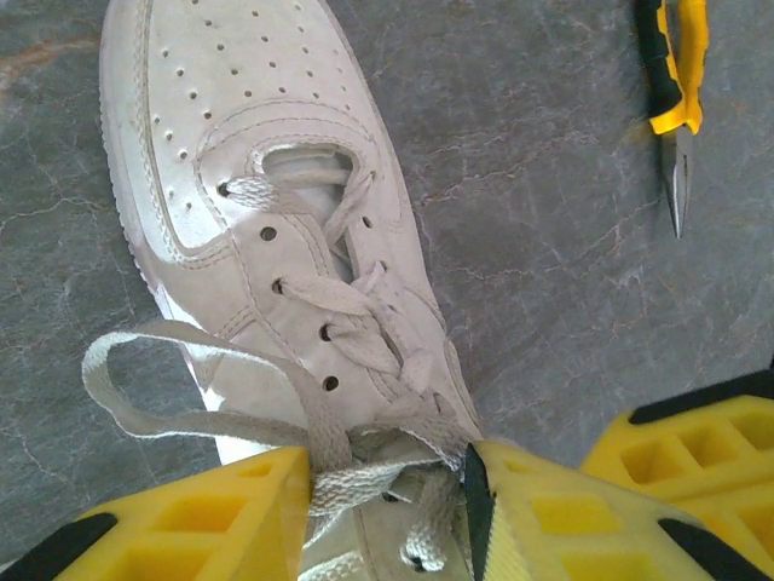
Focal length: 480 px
The sideways and vertical offset from the gripper's axis to the pliers at (675, 114) is 17.5 cm right and 4.4 cm up.
The distance from the fingertips to the white sneaker at (261, 196) is 6.7 cm.
